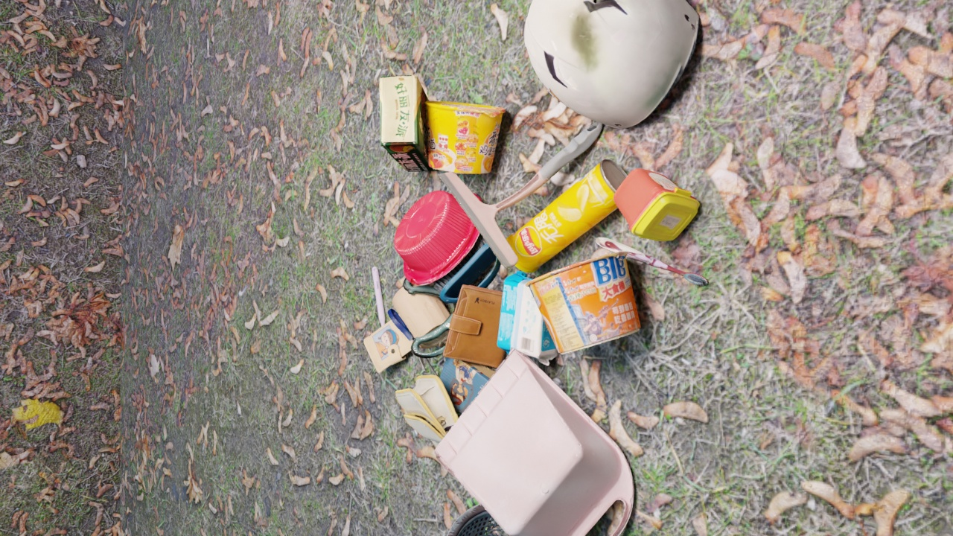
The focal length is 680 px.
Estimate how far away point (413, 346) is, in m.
1.257
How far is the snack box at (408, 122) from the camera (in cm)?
119.4
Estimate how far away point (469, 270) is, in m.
1.142
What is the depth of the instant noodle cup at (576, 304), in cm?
96.6
